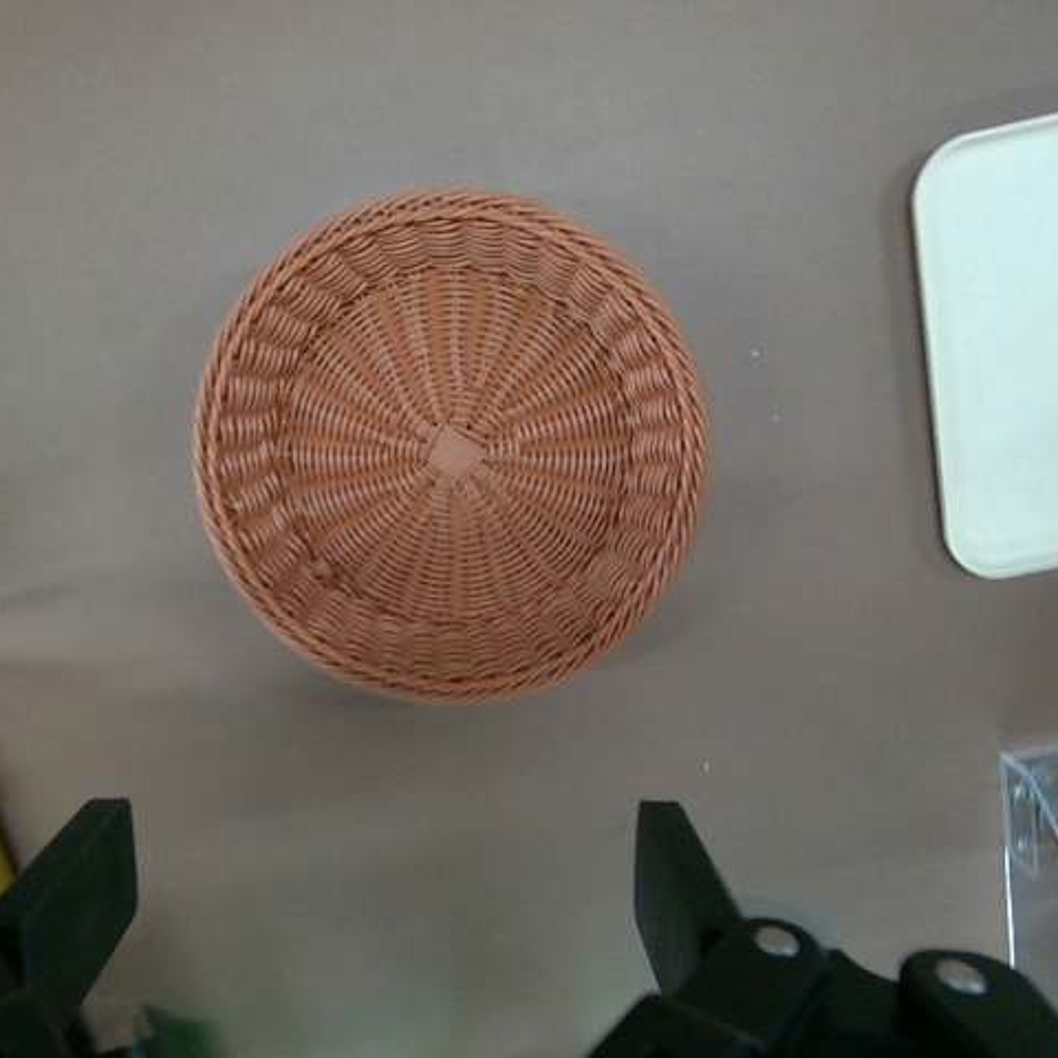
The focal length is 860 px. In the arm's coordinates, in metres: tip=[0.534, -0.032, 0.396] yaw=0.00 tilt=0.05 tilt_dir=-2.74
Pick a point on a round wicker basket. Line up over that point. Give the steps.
Round wicker basket: at (450, 441)
Going straight down, the gripper lands at: (460, 511)
Error right in the picture ≈ -0.006 m
Error up in the picture ≈ 0.043 m
Picture right, in the arm's axes = (cos(yaw), sin(yaw)) = (cos(0.00), sin(0.00)) = (1.000, 0.000)
Picture up, in the arm's axes = (-sin(yaw), cos(yaw)) = (0.000, 1.000)
Move = error right · picture right + error up · picture up = -0.006 · (1.000, 0.000) + 0.043 · (0.000, 1.000) = (-0.006, 0.043) m
New position = tip + move = (0.534, -0.032) + (-0.006, 0.043) = (0.528, 0.011) m
Distance to move = √((-0.006)² + 0.043²) = 0.043 m
Lined up before moving (within 0.02 m)? 0.043 ≥ 0.02, so no
